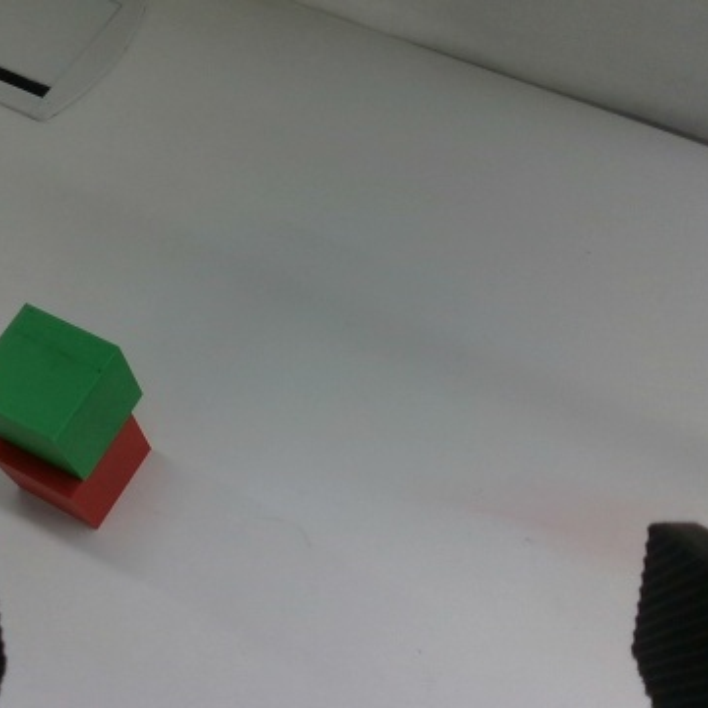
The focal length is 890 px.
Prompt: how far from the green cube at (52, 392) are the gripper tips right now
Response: That's about 11.3 in.

